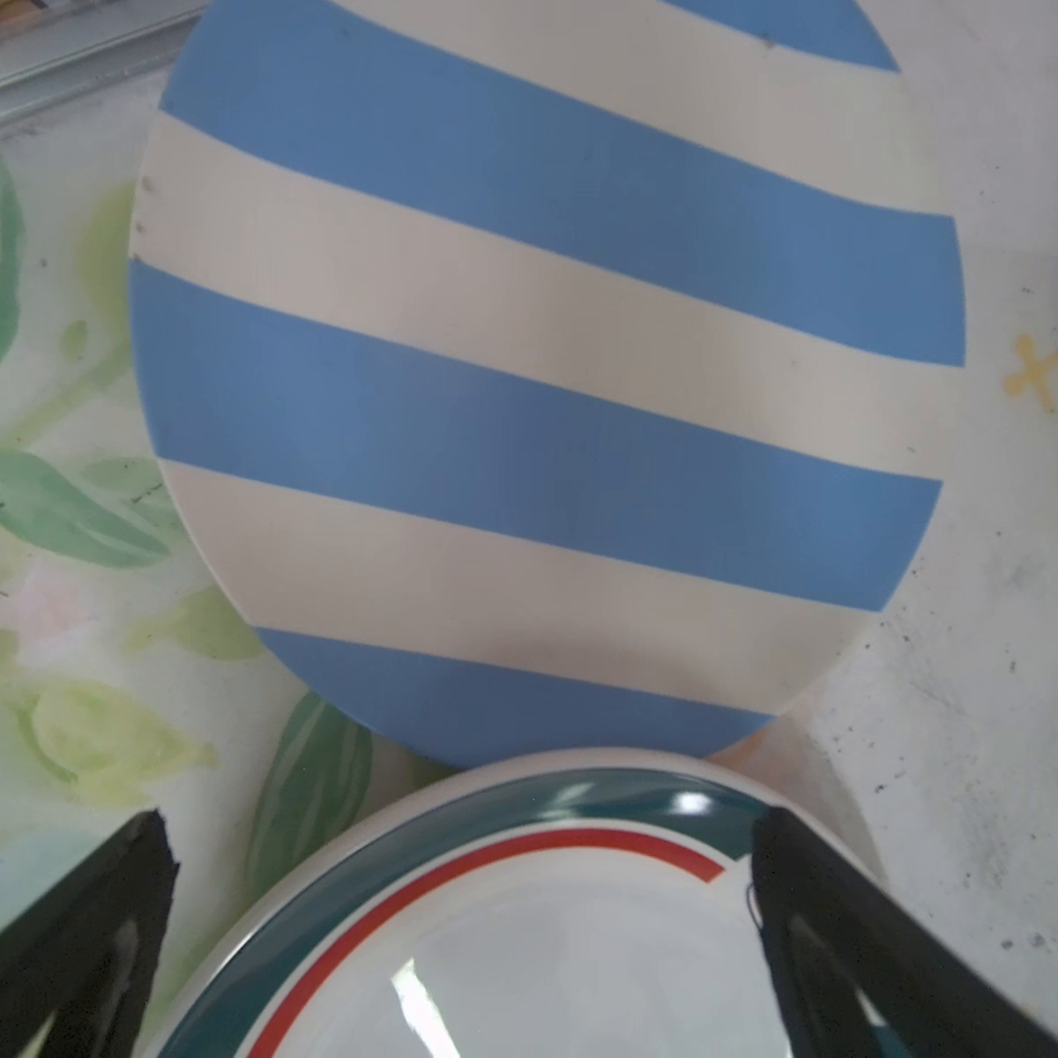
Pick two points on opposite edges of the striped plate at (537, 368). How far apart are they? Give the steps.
Actual span ≈ 20.0 cm
Edges: (139, 382), (961, 382)
Span in the image = 961 − 139 = 822 px
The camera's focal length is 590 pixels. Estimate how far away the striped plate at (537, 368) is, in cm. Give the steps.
Depth = focal length × actual span / span in the image = 590 × 20.0 / 822 = 14.4 cm
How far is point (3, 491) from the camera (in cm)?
12.5
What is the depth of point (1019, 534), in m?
0.176
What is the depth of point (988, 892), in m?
0.177
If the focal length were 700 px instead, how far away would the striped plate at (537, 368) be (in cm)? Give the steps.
Depth = focal length × actual span / span in the image = 700 × 20.0 / 822 = 17.0 cm
